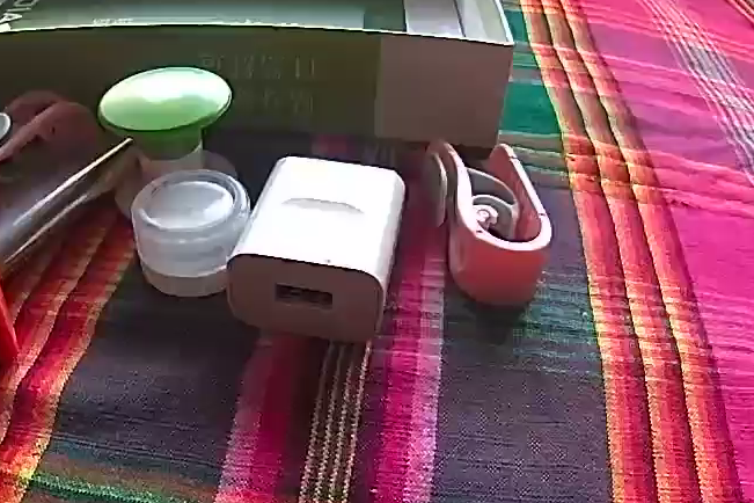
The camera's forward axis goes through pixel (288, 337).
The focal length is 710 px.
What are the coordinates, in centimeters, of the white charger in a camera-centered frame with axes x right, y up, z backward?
(0.7, 1.8, -14.5)

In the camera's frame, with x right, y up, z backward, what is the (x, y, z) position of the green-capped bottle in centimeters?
(-3.0, 5.7, -16.7)

